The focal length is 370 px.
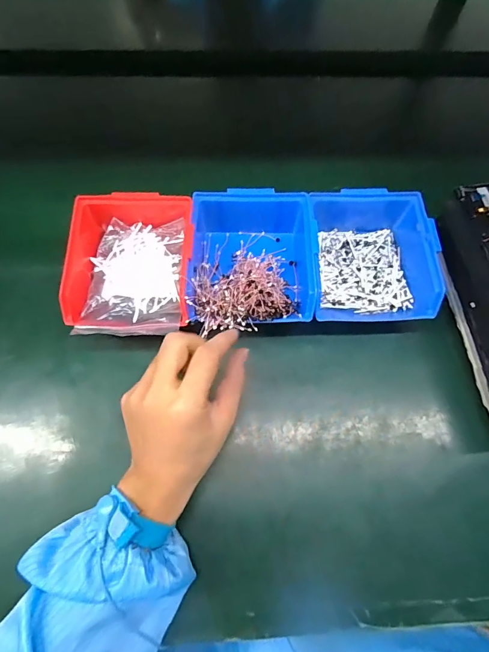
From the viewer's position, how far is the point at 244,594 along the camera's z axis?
31.0 cm

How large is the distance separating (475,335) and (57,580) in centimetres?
42.0

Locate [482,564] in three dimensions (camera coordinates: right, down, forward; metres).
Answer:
(0.210, 0.210, 0.327)

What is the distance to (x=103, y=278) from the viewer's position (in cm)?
38.7

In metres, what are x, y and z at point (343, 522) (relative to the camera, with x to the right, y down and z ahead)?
(0.089, 0.177, 0.332)

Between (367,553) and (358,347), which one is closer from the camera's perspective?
(367,553)

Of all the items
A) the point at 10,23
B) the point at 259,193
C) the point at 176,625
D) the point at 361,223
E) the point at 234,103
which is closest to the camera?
the point at 176,625

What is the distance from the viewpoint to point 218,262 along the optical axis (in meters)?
0.421

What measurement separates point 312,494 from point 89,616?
19.6 cm

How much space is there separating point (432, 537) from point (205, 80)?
2.276ft

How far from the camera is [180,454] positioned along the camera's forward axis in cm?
27.9

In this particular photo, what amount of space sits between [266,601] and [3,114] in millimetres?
642

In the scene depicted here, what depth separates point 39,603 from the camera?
10.13 inches

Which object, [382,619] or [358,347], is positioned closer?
[382,619]

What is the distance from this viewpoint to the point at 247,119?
0.651 meters

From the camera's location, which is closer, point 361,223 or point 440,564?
point 440,564

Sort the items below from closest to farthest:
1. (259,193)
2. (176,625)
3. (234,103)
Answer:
(176,625) < (259,193) < (234,103)

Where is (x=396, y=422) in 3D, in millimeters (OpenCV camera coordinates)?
(151, 96, 367)

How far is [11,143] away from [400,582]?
2.226 ft

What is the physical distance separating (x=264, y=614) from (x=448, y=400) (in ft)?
0.898

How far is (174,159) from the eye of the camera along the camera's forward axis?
650 mm

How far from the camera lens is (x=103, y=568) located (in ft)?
0.856

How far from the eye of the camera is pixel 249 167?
0.695 meters
